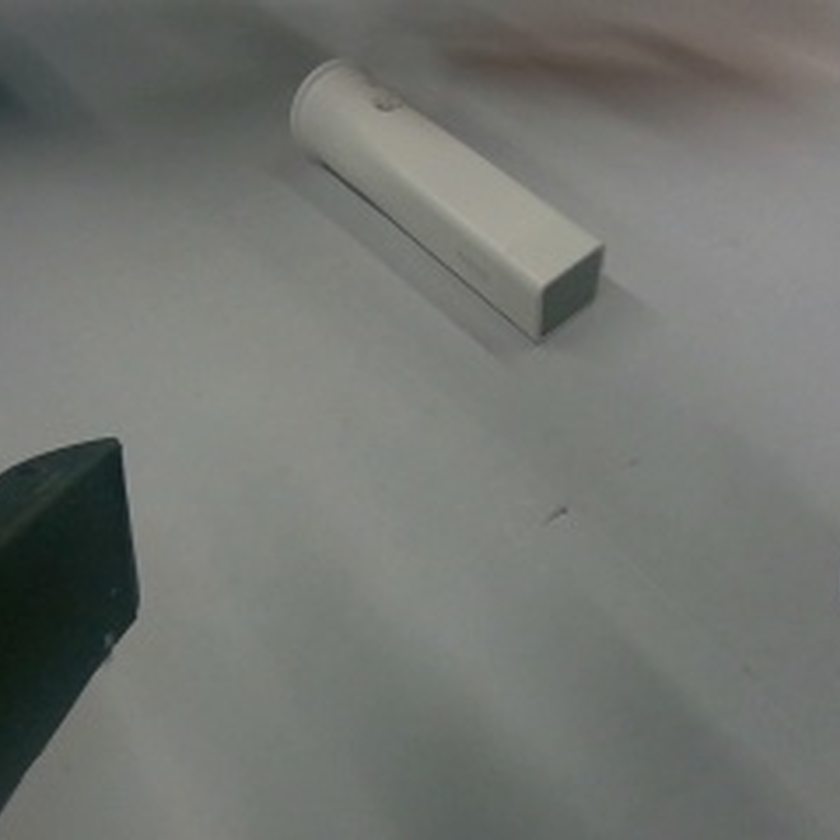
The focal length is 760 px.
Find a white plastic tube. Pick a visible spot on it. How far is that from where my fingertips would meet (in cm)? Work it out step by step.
Where the fingertips would meet: pixel (482, 462), depth: about 11.2 cm
White plastic tube: pixel (509, 243), depth: about 15.8 cm
Ahead = object depth - fingertip depth = 15.8 - 11.2 = 4.6 cm
Right of the fingertips: about 0.9 cm
Down from the fingertips: about -4.3 cm
Total distance = sqrt(ahead^2 + right^2 + down^2) = sqrt(4.6^2 + 0.9^2 + (-4.3)^2) = 6.4 cm
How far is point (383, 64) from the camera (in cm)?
23.3
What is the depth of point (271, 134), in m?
0.221
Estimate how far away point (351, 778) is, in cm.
12.6
